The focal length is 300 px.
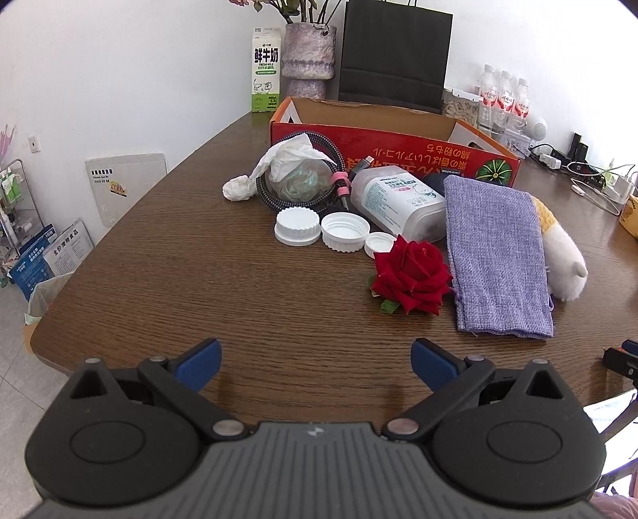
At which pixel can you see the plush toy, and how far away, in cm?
(562, 255), 20.2 cm

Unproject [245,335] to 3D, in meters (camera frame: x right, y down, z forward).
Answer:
(-0.044, 0.042, 0.179)

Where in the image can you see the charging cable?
(339, 178)

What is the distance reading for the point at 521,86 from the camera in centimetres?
59.1

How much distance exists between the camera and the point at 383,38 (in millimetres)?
536

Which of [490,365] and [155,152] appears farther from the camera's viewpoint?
[155,152]

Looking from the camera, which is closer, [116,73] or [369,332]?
[369,332]

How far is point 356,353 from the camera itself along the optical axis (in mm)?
173

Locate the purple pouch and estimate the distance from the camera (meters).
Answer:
(499,259), 0.211 meters

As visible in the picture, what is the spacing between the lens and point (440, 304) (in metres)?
0.190

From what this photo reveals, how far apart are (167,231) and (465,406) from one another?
10.85 inches

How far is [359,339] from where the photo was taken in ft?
0.595

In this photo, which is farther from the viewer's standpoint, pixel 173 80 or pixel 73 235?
pixel 73 235

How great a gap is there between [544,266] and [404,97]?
1.923 ft

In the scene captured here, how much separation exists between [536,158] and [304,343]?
34.03 inches

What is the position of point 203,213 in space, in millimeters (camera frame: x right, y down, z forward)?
(-115, -54, 285)

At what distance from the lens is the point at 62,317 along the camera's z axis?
0.169 m

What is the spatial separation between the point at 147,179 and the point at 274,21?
2.314ft

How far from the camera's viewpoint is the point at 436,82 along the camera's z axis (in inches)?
22.67

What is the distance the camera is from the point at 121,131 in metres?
0.820
